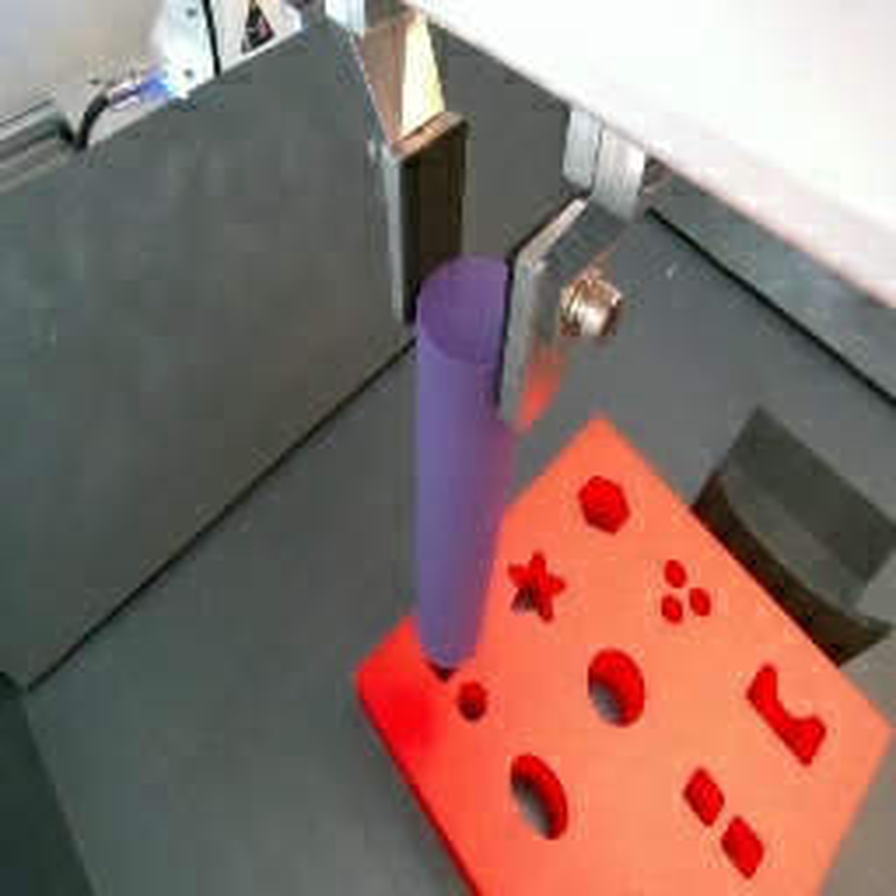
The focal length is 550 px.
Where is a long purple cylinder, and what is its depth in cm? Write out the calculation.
Position in the image: (449, 474)
Opposite edges: (418, 462), (509, 464)
Span in pixels = sqrt((509 - 418)**2 + (464 - 462)**2) = 91 px
Real span ~ 3.0 cm
Distance from the camera = focal length * real span / span in pixels = 550 * 3.0 / 91 = 18.1 cm
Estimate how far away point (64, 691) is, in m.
0.369
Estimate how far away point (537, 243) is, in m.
0.123
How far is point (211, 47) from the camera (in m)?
0.584
